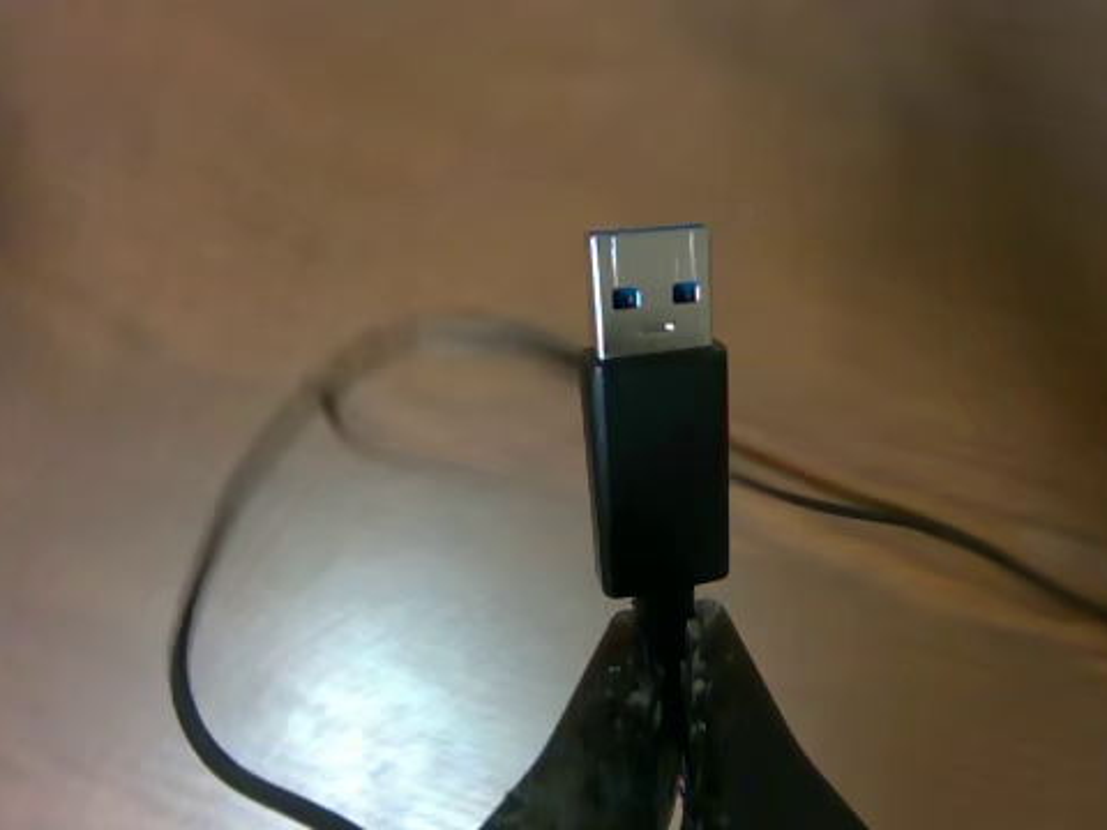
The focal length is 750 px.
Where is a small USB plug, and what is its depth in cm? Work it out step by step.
Location: (649, 261)
Endpoints: (648, 229), (654, 351)
Size in pixels = sqrt((654 - 648)**2 + (351 - 229)**2) = 122 px
Real size ~ 1.4 cm
Depth = focal length * real size / size in pixels = 750 * 1.4 / 122 = 8.6 cm
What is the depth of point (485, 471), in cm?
30.8
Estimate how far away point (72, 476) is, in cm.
29.9
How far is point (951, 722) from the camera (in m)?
0.318
